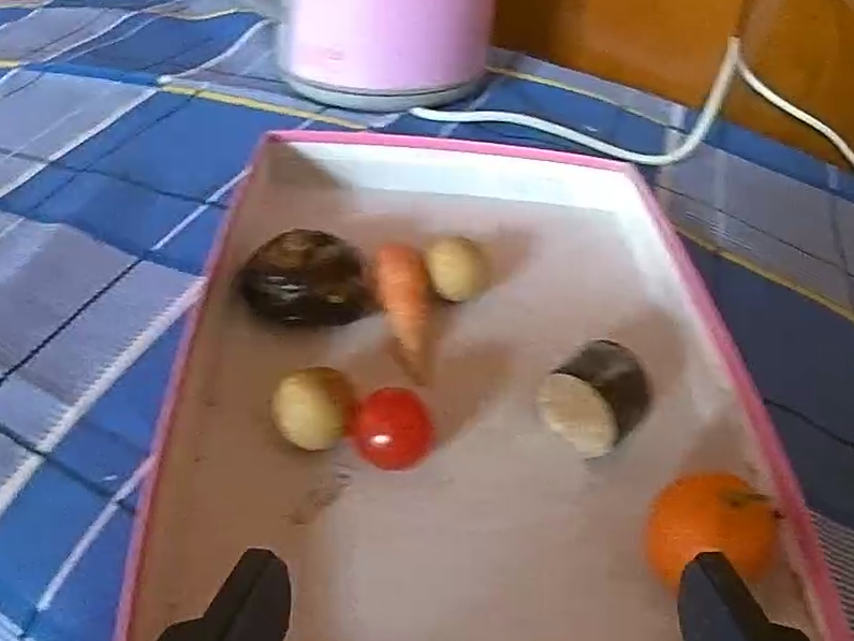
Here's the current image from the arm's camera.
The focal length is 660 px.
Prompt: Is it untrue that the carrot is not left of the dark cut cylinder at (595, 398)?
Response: yes

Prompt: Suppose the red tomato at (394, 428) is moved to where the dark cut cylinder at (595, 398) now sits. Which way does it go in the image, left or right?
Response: right

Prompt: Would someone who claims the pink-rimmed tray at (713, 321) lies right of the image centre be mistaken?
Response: no

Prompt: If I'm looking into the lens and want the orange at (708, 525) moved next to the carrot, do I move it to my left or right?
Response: right

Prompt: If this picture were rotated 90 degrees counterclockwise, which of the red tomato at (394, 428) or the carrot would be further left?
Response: the carrot

